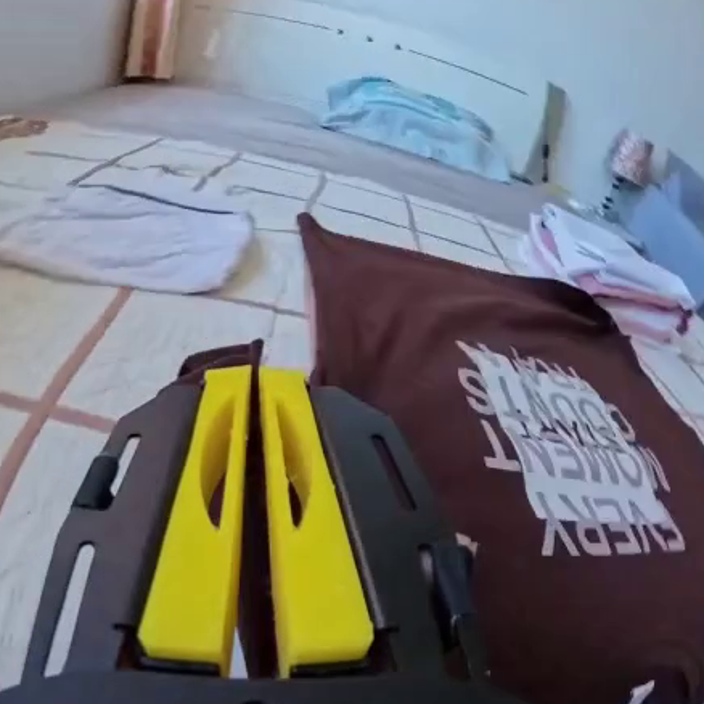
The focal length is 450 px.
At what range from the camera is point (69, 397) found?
27.2 cm

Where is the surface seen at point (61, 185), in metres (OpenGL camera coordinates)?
(-0.440, 0.274, -0.582)

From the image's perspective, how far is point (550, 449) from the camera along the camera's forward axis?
394mm

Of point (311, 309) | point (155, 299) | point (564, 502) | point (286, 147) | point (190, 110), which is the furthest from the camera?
point (190, 110)

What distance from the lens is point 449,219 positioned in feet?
3.308

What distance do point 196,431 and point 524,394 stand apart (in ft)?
1.381

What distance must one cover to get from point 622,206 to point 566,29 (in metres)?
1.049

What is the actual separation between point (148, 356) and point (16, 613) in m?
0.220

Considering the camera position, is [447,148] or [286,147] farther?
[447,148]

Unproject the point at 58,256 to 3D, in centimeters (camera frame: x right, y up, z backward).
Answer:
(-30.8, 10.9, -40.8)

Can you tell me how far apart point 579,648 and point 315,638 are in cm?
30.4

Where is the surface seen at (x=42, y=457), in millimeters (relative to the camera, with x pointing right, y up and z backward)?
(-190, -66, -230)

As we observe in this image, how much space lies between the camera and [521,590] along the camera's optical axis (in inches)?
10.73

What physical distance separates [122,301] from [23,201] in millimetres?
287

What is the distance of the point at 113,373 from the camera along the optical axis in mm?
306

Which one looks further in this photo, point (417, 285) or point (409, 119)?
point (409, 119)

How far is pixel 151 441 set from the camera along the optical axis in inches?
3.44

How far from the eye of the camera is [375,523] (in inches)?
3.16

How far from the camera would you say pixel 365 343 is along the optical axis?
437 mm

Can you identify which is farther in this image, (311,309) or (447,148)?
(447,148)

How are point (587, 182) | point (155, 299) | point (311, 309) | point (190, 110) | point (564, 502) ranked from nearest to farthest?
point (564, 502) < point (155, 299) < point (311, 309) < point (190, 110) < point (587, 182)

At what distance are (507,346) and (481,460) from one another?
220 millimetres

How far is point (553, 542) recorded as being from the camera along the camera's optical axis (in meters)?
0.312
